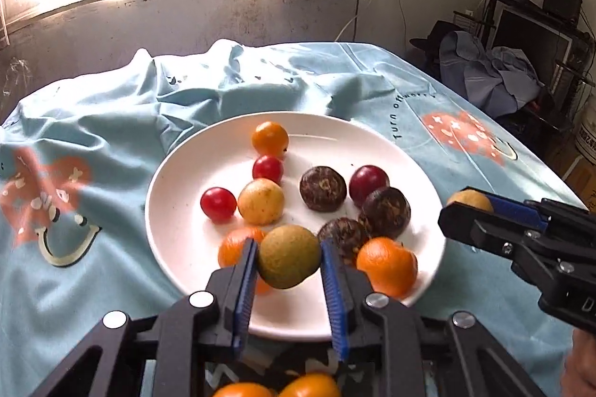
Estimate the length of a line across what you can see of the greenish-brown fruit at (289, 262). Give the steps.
Actual size ~ 2.6 cm
Edge pixels: (289, 224), (289, 288)
Size in pixels = 288 - 224 = 64 px
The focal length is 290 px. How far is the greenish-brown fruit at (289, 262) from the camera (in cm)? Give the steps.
Distance from the camera = focal length * actual size / size in pixels = 290 * 2.6 / 64 = 11.8 cm
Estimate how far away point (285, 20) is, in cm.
100.2
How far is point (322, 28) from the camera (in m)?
1.068
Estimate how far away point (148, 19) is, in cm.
81.1
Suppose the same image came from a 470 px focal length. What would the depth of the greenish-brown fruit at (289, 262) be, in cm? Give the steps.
Distance from the camera = focal length * actual size / size in pixels = 470 * 2.6 / 64 = 19.1 cm
